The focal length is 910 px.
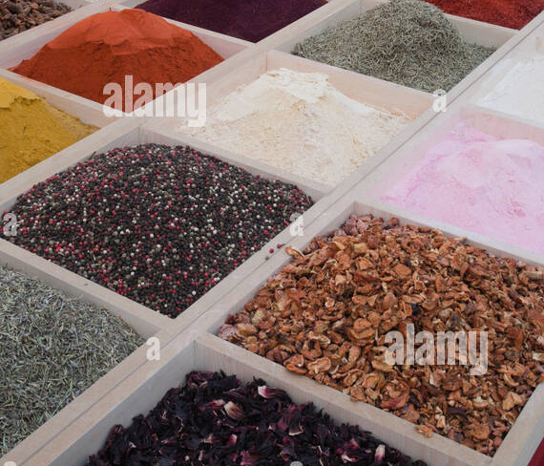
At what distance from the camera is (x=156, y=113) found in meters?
2.11

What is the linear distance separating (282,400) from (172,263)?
0.37 meters

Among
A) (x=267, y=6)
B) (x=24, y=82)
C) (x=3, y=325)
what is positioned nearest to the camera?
(x=3, y=325)

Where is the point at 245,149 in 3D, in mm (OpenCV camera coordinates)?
(-59, -188, 2050)

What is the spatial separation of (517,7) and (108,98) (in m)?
1.30

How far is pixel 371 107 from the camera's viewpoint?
7.47 ft

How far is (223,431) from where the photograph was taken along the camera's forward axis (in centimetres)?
138

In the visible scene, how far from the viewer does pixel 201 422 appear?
4.57 ft

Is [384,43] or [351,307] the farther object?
[384,43]

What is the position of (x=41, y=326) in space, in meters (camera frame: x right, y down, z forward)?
(-0.37, 0.15, 1.45)

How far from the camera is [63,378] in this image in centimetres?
140

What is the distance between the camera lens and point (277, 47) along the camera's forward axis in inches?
96.2

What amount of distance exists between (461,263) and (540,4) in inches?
57.4

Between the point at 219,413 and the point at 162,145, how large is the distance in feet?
2.61

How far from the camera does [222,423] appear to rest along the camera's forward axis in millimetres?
1393

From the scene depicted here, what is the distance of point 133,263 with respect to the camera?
1665mm

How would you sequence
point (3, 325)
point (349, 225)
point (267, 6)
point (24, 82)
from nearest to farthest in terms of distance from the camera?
point (3, 325) < point (349, 225) < point (24, 82) < point (267, 6)

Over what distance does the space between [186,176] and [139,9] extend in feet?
2.78

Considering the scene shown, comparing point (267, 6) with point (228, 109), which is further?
point (267, 6)

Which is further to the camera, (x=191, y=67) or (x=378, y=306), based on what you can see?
(x=191, y=67)

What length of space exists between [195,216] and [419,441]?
2.06 feet

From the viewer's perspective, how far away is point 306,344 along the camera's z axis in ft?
4.83

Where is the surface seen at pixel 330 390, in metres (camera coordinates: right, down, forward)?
(0.08, 0.23, 1.43)
